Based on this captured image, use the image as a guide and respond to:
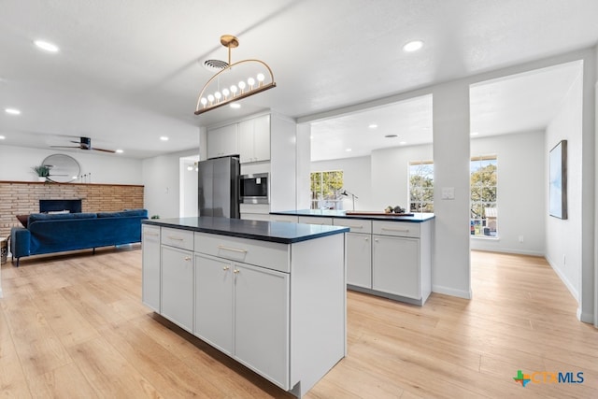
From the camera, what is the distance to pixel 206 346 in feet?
6.65

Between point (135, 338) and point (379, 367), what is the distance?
1799 millimetres

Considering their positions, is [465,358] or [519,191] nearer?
[465,358]

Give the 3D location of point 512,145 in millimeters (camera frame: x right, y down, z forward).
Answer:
(4138, -1050, 5398)

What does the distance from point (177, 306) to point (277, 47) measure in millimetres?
2238

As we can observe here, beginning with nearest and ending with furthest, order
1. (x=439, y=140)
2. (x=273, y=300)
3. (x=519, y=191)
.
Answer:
(x=273, y=300), (x=439, y=140), (x=519, y=191)

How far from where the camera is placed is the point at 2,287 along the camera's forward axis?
10.9 ft

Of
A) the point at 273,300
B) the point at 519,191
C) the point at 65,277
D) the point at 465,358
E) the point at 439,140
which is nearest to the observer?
the point at 273,300

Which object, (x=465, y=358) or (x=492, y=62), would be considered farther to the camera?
(x=492, y=62)

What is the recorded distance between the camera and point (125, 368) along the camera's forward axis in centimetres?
176

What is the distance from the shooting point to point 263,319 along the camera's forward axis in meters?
1.52

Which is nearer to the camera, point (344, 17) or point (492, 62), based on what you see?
point (344, 17)

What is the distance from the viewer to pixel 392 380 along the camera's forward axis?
164cm

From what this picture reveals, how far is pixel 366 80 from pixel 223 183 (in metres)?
2.62

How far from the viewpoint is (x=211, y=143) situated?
488 cm

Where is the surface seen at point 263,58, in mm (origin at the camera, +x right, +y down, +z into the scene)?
(-325, -1276, 2520)

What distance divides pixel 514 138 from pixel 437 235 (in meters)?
3.85

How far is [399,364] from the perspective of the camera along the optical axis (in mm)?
1790

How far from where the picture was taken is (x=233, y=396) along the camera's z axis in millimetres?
1512

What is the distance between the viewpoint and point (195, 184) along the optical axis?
8.14 metres

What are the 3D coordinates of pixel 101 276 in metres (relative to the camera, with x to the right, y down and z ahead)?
(-2.70, 1.05, 3.81)

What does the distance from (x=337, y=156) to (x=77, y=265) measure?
6.76 m

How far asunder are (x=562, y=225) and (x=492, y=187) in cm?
213
